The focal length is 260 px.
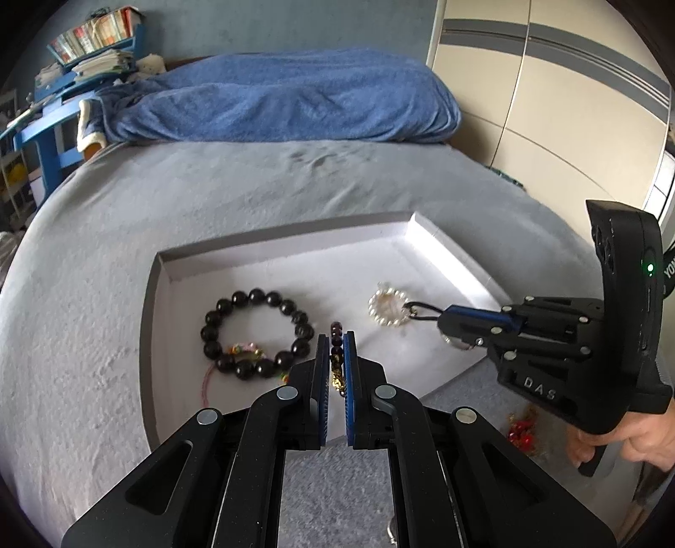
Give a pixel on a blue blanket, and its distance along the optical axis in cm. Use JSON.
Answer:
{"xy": [287, 97], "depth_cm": 65.9}

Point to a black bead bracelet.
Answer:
(257, 333)

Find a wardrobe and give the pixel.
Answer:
[549,106]

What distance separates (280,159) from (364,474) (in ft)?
1.784

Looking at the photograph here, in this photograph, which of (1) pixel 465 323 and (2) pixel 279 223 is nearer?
(1) pixel 465 323

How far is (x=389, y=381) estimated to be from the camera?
0.177 m

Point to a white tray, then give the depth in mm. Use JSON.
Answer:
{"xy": [291, 253], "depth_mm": 264}

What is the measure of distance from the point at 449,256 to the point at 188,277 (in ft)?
0.895

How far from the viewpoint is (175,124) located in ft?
1.886

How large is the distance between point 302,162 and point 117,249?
1.256 ft

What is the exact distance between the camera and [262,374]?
16.2 centimetres

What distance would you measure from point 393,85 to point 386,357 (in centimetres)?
93.7

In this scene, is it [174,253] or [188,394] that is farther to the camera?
[174,253]

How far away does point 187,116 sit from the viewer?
0.583m

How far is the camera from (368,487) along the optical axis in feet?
0.394

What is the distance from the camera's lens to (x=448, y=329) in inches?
6.90

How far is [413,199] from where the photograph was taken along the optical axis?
1.436 ft

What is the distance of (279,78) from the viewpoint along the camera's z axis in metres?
0.716

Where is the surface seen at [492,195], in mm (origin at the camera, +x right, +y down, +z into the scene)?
(389, -209, 545)

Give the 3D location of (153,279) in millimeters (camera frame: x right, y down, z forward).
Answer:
(-152, 1, 176)

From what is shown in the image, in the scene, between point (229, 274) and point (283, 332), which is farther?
point (229, 274)
